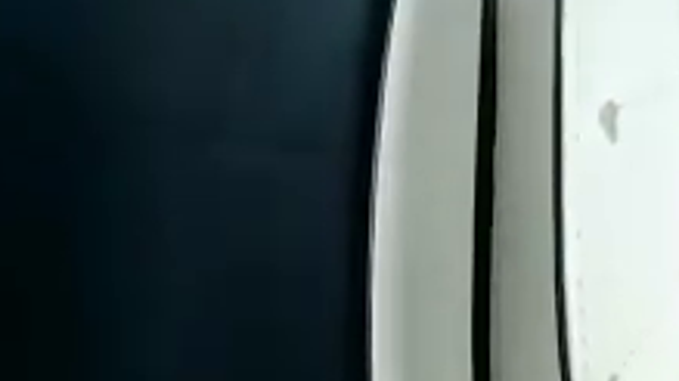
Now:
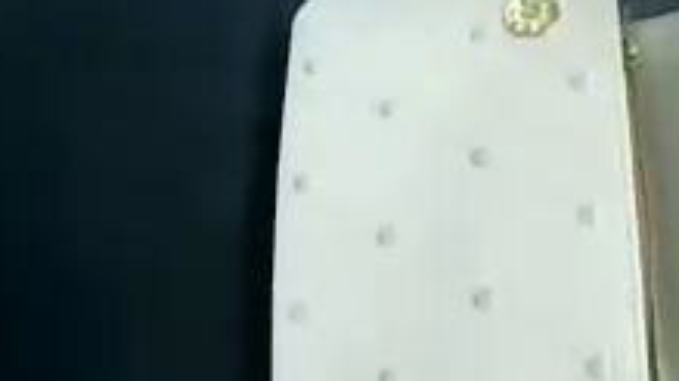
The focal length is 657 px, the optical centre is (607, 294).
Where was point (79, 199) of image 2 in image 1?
out of view
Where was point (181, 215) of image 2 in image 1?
[272, 21]
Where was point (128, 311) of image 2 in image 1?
[148, 158]
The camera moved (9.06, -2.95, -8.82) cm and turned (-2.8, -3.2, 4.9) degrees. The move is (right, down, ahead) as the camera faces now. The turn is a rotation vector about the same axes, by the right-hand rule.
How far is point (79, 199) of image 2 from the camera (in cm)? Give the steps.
Match in image 1: out of view, so can't triangulate
Estimated depth: about 18.1 cm
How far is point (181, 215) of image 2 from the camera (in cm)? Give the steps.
Match in image 1: (272, 21)
Lens distortion: too large to triangulate
Estimated depth: about 21.0 cm
